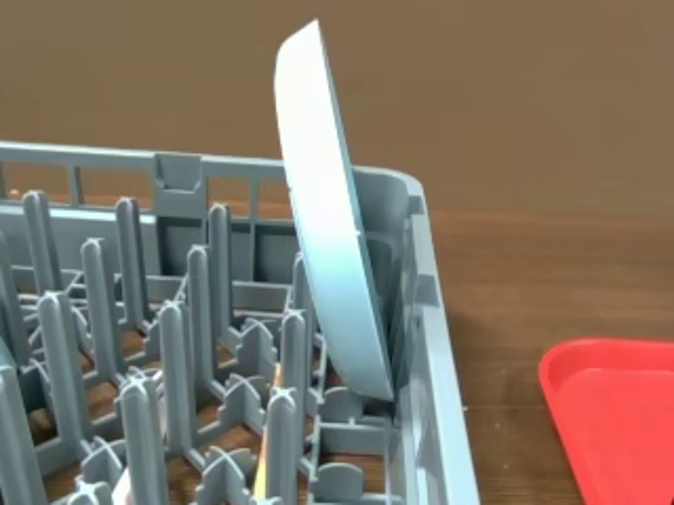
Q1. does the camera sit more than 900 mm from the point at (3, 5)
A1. no

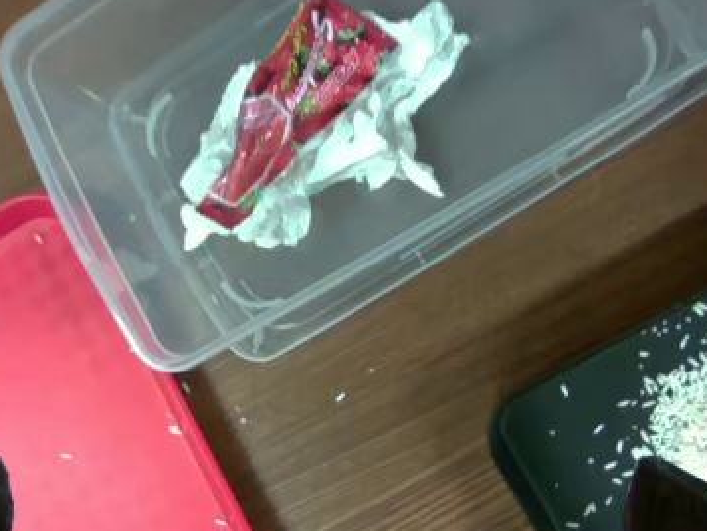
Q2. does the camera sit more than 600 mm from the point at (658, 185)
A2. no

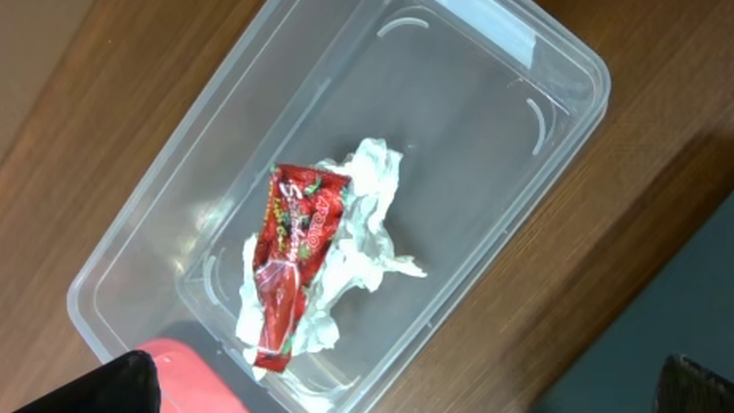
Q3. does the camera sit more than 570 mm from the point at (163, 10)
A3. no

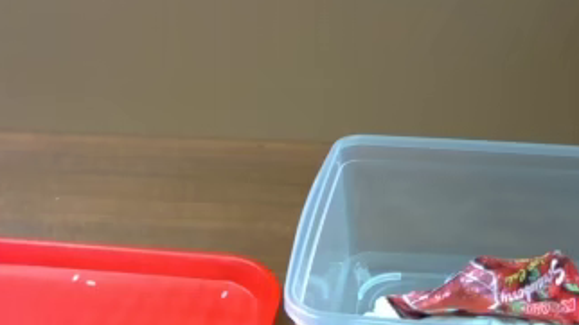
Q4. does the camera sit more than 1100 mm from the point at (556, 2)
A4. no

